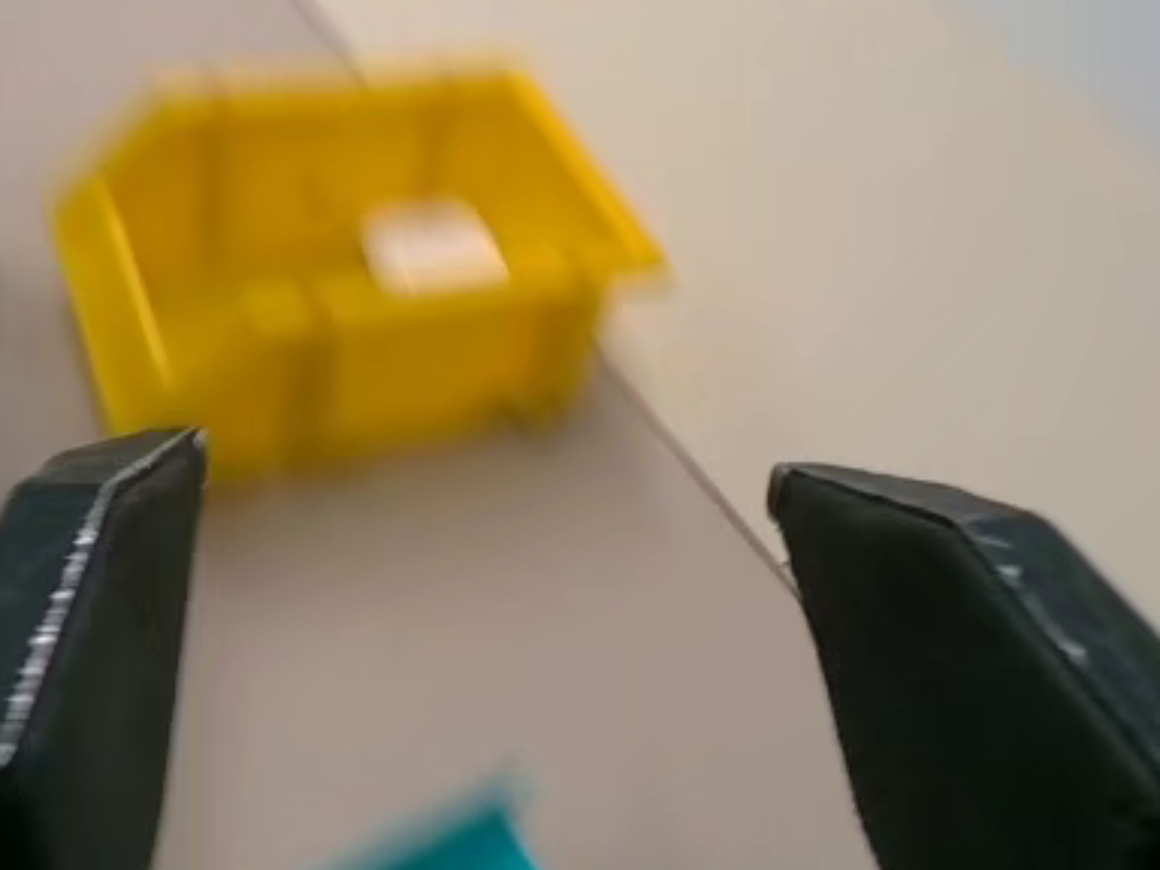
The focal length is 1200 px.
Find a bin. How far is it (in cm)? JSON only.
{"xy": [258, 234], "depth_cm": 41.9}
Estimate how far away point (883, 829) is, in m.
0.081
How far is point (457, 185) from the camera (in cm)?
44.6
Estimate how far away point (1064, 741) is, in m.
0.062
